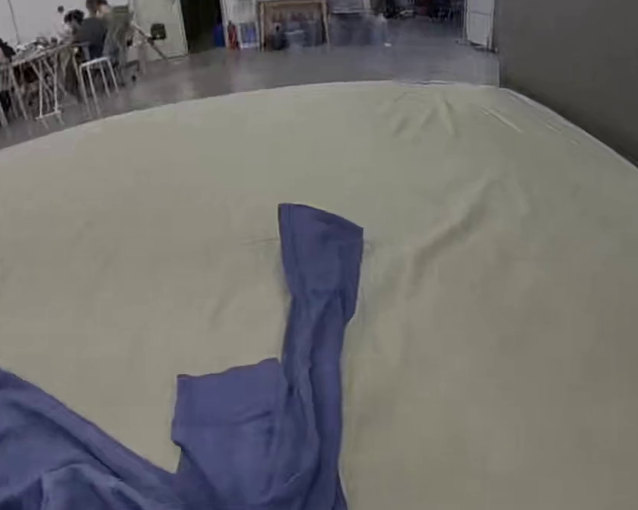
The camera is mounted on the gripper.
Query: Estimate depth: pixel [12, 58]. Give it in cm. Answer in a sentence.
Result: Pixel [12, 58] sits 401.7 centimetres from the camera.
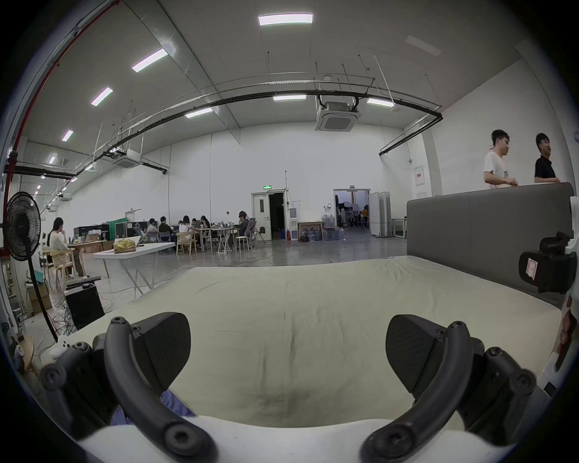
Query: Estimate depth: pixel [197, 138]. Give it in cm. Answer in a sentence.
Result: Pixel [197, 138] sits 708.5 centimetres from the camera.
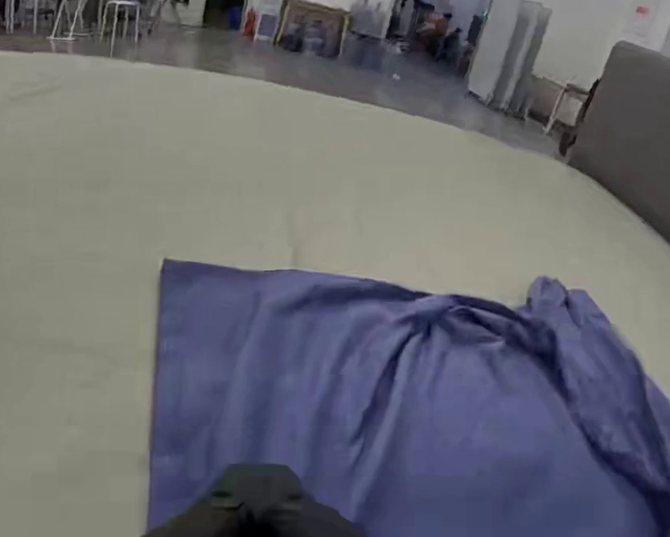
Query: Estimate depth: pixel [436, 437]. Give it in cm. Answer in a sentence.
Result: Pixel [436, 437] sits 32.8 centimetres from the camera.
